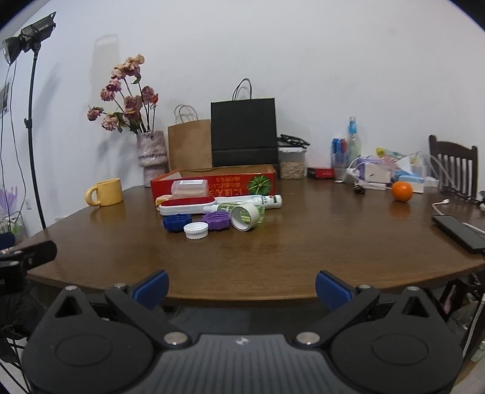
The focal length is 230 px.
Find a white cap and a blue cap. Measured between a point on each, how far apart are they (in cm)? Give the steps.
White cap: pixel (196, 230), depth ~ 36.0 cm
Blue cap: pixel (174, 223), depth ~ 38.7 cm
Gap across the image ~ 4.7 cm
Depth gap = 38.7 - 36.0 = 2.7 cm
Distance = sqrt(gap across the image**2 + depth gap**2) = sqrt(4.7**2 + 2.7**2) = 5.4 cm
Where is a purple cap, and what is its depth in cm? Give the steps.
Location: (218, 220)
Edges: (207, 223), (229, 218)
Size in the image = sqrt((229 - 207)**2 + (223 - 218)**2) = 23 px
Actual size ~ 4.0 cm
Depth = focal length * actual size / size in the image = 230 * 4.0 / 23 = 40.0 cm
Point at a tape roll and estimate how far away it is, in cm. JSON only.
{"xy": [246, 209], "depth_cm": 36.7}
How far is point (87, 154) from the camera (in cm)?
100.2
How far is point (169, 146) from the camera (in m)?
0.93
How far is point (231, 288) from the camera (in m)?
0.23
